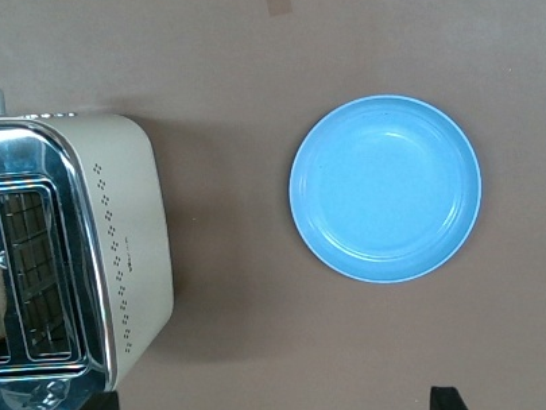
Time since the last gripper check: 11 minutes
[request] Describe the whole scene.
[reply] A cream and chrome toaster stands at the left edge, partly out of view, casting a soft shadow. To its right, a round blue plate lies on a plain greyish-brown surface. Dark gripper tips show at the bottom edge.
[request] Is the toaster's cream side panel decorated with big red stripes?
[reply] No, it has small dark dots.
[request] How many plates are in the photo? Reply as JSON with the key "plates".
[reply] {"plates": 1}
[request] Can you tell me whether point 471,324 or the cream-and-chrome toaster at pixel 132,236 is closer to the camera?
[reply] the cream-and-chrome toaster at pixel 132,236
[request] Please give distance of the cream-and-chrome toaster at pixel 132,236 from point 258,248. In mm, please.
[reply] 152 mm
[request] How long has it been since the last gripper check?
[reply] 11 minutes
